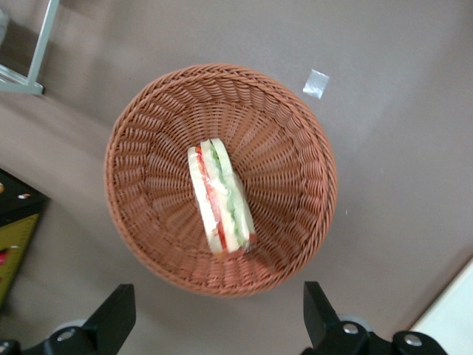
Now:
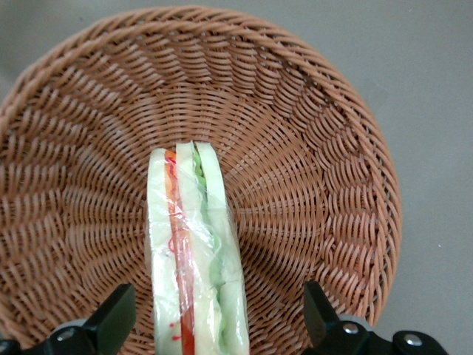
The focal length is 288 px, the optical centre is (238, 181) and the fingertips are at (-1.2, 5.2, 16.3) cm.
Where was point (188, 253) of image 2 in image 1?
[215, 199]
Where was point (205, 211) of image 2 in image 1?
[222, 177]
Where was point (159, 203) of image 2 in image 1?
[197, 177]
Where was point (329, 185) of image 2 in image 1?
[297, 147]
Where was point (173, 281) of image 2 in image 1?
[211, 213]
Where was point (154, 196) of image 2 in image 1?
[194, 174]
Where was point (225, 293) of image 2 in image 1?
[236, 214]
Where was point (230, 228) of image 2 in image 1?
[235, 183]
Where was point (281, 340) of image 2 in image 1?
[285, 244]
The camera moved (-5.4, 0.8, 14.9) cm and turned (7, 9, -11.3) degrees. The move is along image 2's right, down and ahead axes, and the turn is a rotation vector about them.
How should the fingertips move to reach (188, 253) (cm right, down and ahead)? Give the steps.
In image 1: (215, 199)
Lens distortion: small
With the camera's turn undone = (215, 199) rotated by (-7, -9, 11.3) degrees = (161, 226)
Disparity in x = 161 - 188 = -27 px
Pixels from centre = 161 - 238 = -77 px
Depth = (focal length · move right - pixels from centre · move ahead) / disparity = (288 · (-5.4) - (-77) · 14.9) / (-27) = (-1555.2 - (-1147.3)) / (-27) = -407.9 / (-27) = 15.1 cm
Right of the camera = (x - centre x) · depth / focal length = (188 - 238) · 15.1 / 288 = -2.6 cm
Down from the camera = (y - centre y) · depth / focal length = (253 - 181) · 15.1 / 288 = 3.8 cm
From the fingertips = (right, down, depth) - fingertips = (-2.6, 3.8, 15.1) - (-1.2, 5.2, 16.3) = (-1.4, -1.4, -1.2) cm
Would closing now pinch that exact spot? maybe
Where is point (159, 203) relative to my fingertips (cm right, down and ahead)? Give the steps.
In image 1: (197, 177)
Lens distortion: small
With the camera's turn undone = (197, 177) rotated by (-7, -9, 11.3) degrees = (147, 200)
Disparity in x = 147 - 159 = -12 px
Pixels from centre = 147 - 238 = -91 px
Depth = (focal length · move right - pixels from centre · move ahead) / disparity = (288 · (-5.4) - (-91) · 14.9) / (-12) = (-1555.2 - (-1355.9)) / (-12) = -199.3 / (-12) = 16.6 cm
Right of the camera = (x - centre x) · depth / focal length = (159 - 238) · 16.6 / 288 = -4.6 cm
Down from the camera = (y - centre y) · depth / focal length = (203 - 181) · 16.6 / 288 = 1.3 cm
From the fingertips = (right, down, depth) - fingertips = (-4.6, 1.3, 16.6) - (-1.2, 5.2, 16.3) = (-3.4, -3.9, 0.3) cm
Would closing now pinch that exact spot? no
